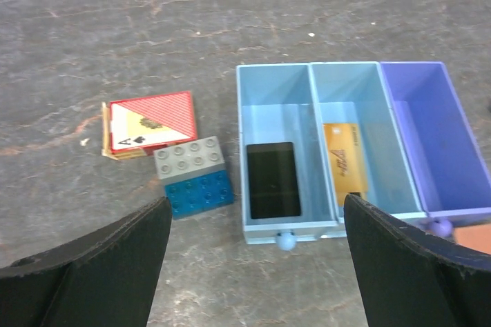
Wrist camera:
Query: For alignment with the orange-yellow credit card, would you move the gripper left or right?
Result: right
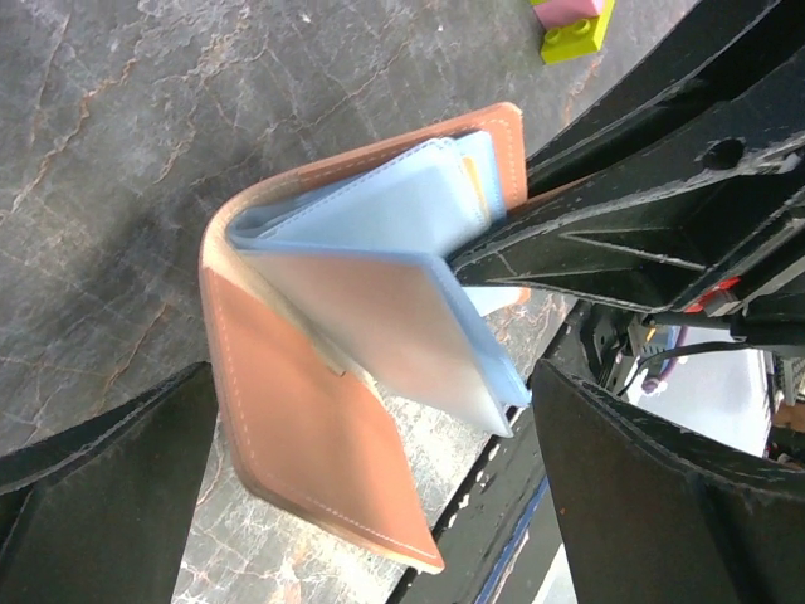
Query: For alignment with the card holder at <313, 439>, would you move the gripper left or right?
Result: left
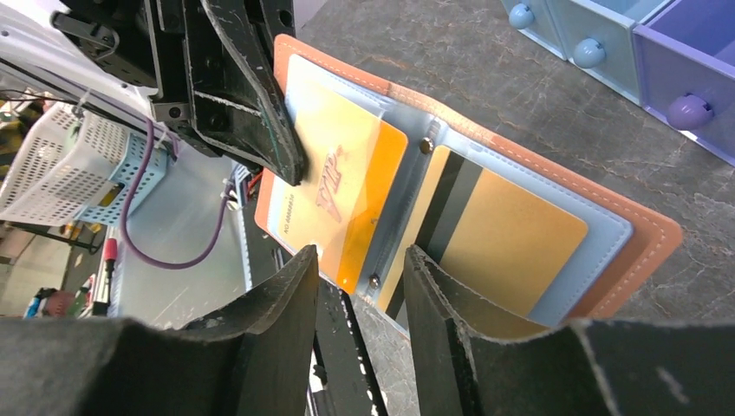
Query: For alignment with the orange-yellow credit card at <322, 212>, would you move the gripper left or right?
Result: left
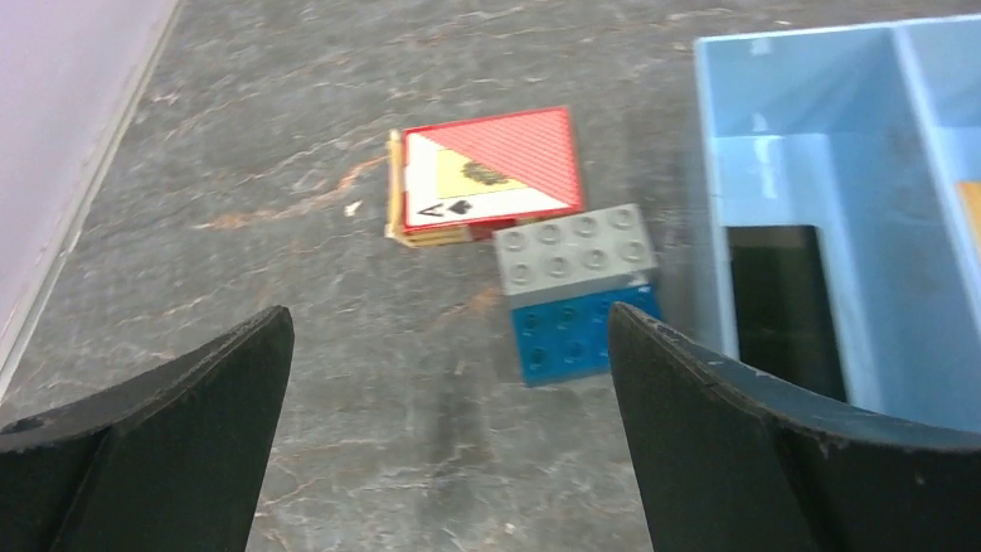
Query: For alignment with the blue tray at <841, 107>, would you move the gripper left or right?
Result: right
